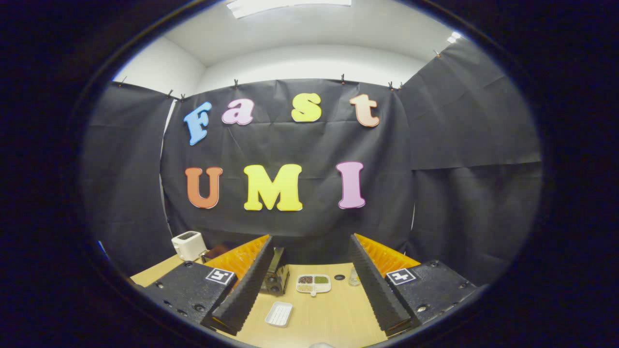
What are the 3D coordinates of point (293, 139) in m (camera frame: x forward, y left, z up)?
(0.914, 0.125, 0.251)

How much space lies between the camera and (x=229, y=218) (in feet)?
2.796

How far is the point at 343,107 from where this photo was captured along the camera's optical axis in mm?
918

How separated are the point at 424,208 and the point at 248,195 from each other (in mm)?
1081

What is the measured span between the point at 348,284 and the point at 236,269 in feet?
2.373

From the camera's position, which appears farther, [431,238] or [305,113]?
[305,113]

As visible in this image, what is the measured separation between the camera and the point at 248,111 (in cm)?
90.6

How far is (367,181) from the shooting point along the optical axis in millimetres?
882

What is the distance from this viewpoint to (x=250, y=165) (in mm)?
897

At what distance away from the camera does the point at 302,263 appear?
0.837 meters

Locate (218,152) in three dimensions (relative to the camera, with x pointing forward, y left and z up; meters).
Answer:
(0.882, 0.634, 0.184)

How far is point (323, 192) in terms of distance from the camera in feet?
2.911

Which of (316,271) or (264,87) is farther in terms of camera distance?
(264,87)

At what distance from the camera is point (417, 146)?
79.8cm

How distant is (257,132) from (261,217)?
60.2cm

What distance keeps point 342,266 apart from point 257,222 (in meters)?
0.582

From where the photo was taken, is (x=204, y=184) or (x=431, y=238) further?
(x=204, y=184)

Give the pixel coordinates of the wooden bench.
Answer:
(333, 314)
